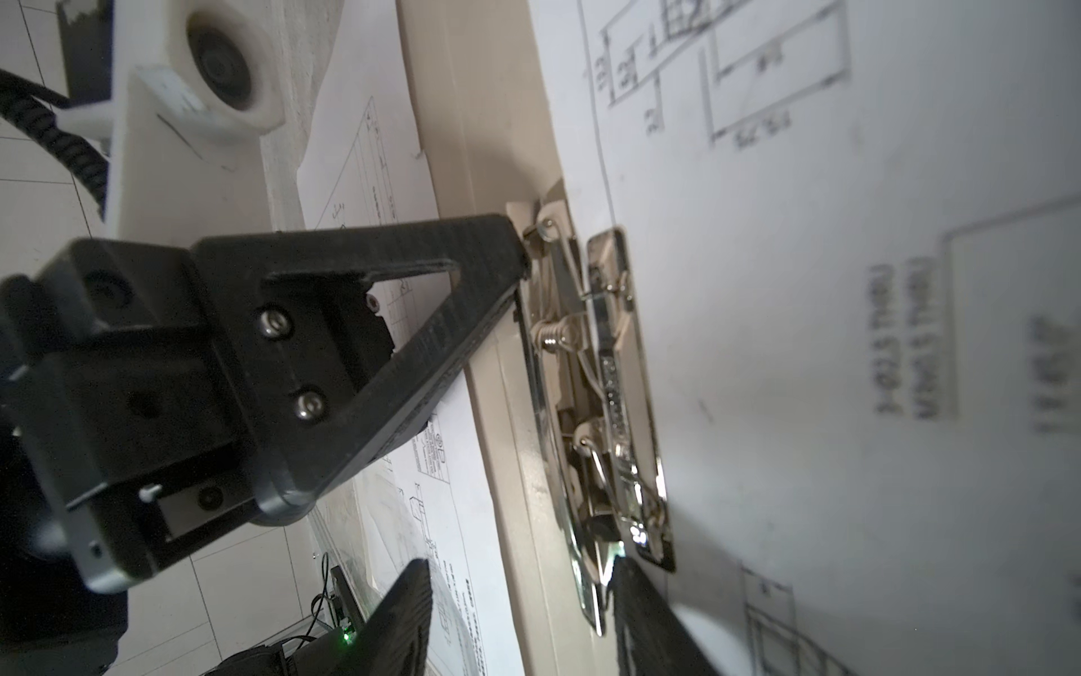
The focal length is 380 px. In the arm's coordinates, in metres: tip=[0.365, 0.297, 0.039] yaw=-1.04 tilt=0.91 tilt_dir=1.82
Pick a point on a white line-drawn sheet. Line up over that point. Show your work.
White line-drawn sheet: at (827, 158)
Spot straight below the gripper: (572, 541)
Error right in the image ≈ 0.044 m
Error up in the image ≈ 0.085 m
Image right, in the arm's axes = (cos(yaw), sin(yaw)) = (cos(-1.04), sin(-1.04)) = (0.506, -0.862)
Image up, in the arm's axes = (-sin(yaw), cos(yaw)) = (0.862, 0.506)
Move = error right × image right + error up × image up = 0.044 × (0.506, -0.862) + 0.085 × (0.862, 0.506) = (0.096, 0.005) m
New position = tip + move = (0.365, 0.297) + (0.096, 0.005) = (0.461, 0.302) m
Distance to move = √(0.096² + 0.005²) = 0.096 m
Lined up already (within 0.02 m)? 0.096 ≥ 0.02, so no
